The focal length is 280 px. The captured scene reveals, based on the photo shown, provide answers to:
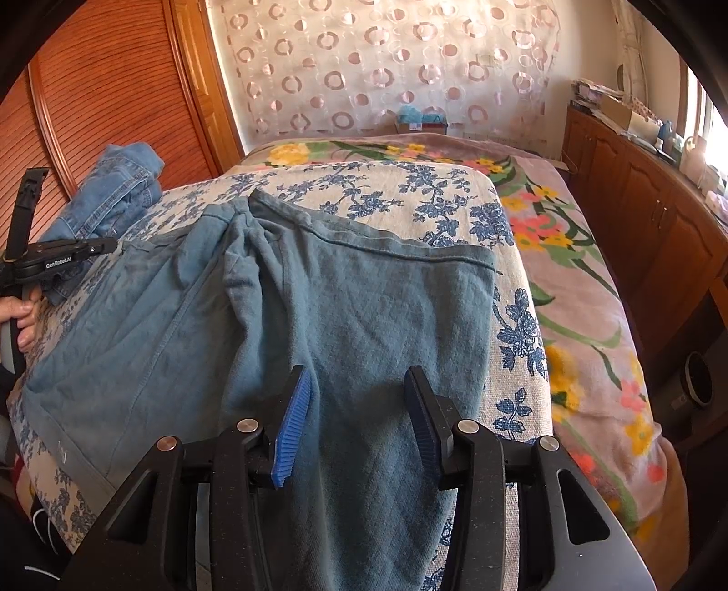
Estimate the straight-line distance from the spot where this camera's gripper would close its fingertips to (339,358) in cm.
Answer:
1.5

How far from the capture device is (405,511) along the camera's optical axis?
8.7 centimetres

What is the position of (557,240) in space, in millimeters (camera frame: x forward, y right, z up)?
(585, 529, 162)

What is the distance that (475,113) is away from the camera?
1424 mm

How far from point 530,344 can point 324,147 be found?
125.6 centimetres

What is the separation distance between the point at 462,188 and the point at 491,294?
0.474ft

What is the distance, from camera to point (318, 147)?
3.719ft

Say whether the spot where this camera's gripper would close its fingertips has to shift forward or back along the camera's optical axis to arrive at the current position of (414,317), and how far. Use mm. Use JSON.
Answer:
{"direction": "forward", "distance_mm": 19}

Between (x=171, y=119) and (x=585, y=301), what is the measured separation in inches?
61.93

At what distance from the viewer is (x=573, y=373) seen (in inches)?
13.96

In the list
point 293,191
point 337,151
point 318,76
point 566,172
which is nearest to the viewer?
point 293,191

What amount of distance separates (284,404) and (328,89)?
6.942ft

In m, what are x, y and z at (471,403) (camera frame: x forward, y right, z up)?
(0.114, 0.052, -0.046)

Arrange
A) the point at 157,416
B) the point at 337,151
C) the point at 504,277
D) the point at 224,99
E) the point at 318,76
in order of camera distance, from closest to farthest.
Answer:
1. the point at 157,416
2. the point at 504,277
3. the point at 337,151
4. the point at 318,76
5. the point at 224,99

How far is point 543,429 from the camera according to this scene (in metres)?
0.10

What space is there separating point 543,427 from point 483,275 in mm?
94

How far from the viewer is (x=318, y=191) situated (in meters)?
0.27

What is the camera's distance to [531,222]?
0.64 m

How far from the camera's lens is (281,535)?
0.08 m

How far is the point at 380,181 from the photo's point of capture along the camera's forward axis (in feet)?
0.88

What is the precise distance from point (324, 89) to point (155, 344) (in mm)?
2069

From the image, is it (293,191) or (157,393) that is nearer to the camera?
(157,393)

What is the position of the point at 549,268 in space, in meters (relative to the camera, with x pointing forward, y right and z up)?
(0.525, 0.441, 0.075)

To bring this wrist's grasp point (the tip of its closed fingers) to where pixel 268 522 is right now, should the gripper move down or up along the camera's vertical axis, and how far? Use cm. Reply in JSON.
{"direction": "down", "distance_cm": 5.7}

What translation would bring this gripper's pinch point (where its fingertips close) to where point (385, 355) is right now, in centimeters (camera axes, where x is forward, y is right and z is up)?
(0.6, 1.3, 1.0)

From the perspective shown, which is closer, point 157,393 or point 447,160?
point 157,393

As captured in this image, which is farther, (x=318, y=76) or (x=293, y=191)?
(x=318, y=76)
